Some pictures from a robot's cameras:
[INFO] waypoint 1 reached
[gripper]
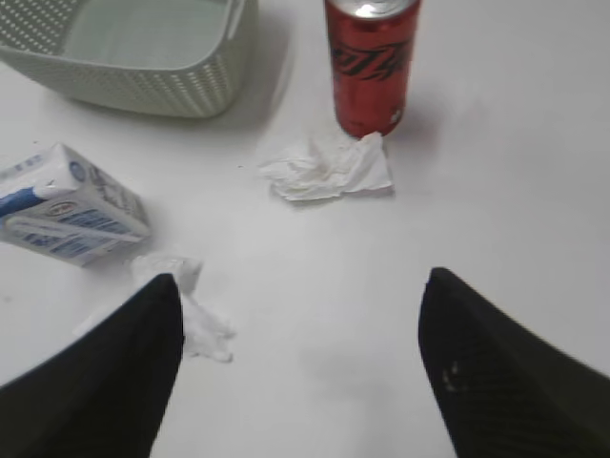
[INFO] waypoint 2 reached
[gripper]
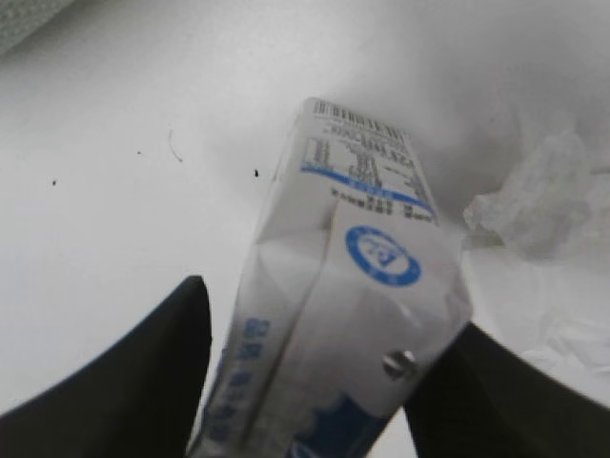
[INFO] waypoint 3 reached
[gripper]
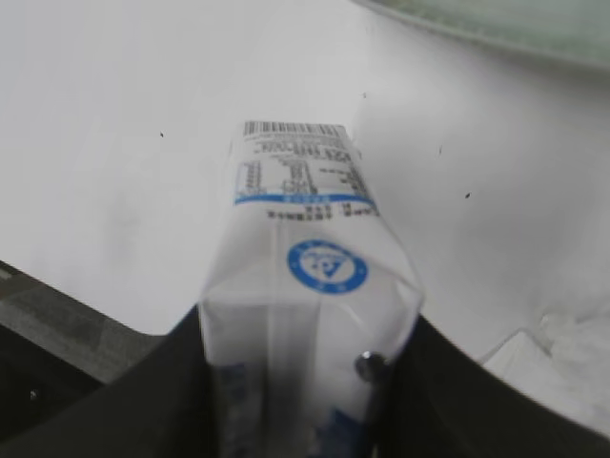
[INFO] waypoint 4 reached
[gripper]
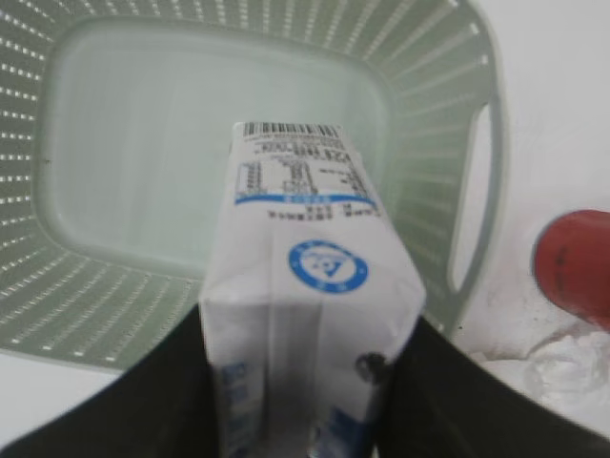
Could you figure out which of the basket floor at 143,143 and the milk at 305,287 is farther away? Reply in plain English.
The basket floor is more distant.

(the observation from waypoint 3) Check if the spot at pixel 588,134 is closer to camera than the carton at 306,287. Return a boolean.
False

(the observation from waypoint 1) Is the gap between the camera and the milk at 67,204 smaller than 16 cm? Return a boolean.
False

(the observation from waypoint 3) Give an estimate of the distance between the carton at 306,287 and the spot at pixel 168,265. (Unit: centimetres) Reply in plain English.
30.0 cm or so.

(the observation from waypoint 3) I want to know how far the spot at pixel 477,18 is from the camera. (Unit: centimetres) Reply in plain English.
Estimated at 24.6 cm.

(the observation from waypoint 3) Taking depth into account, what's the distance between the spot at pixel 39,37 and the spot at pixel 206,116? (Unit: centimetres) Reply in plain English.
That's roughly 13.7 cm.

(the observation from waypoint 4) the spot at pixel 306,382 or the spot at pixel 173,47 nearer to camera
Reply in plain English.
It's the spot at pixel 306,382.

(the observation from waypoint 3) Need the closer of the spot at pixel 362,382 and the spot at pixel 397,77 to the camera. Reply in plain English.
The spot at pixel 362,382, it seems.

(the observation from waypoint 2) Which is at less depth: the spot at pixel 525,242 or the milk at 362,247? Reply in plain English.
Looks like the milk at 362,247.

